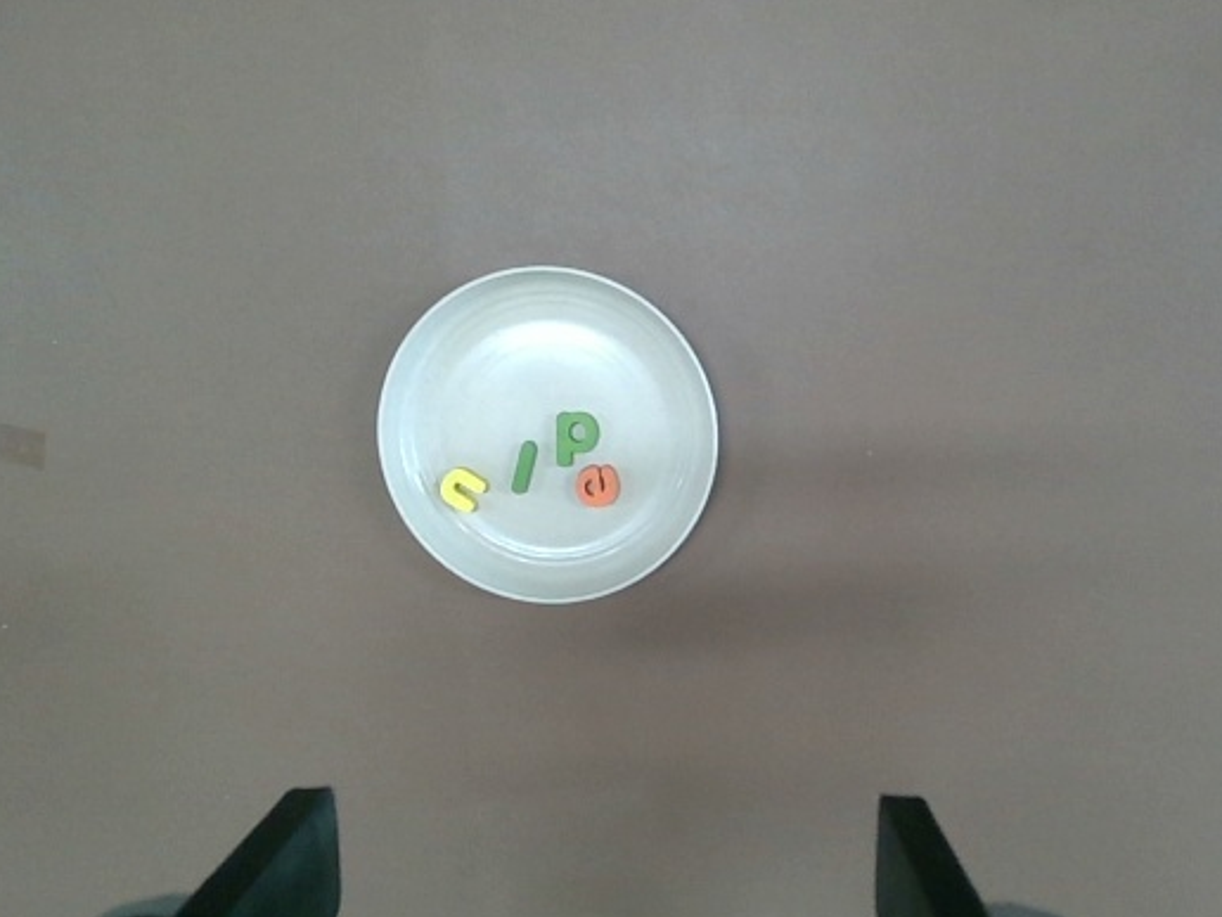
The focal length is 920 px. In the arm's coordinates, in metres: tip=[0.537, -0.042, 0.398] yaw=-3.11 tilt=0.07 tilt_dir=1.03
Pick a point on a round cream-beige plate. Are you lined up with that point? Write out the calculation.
Round cream-beige plate: at (439, 373)
Where the gripper would land: (675, 467)
Offset right in the image ≈ -0.140 m
Offset up in the image ≈ 0.057 m
Image right, in the arm's axes = (cos(yaw), sin(yaw)) = (cos(-3.11), sin(-3.11)) = (-1.000, -0.032)
Image up, in the arm's axes = (-sin(yaw), cos(yaw)) = (0.032, -1.000)
Move = offset right × image right + offset up × image up = -0.140 × (-1.000, -0.032) + 0.057 × (0.032, -1.000) = (0.142, -0.053) m
New position = tip + move = (0.537, -0.042) + (0.142, -0.053) = (0.679, -0.095) m
Distance to move = √(0.142² + (-0.053)²) = 0.152 m
Lined up (within 0.02 m)? 0.152 ≥ 0.02, so no
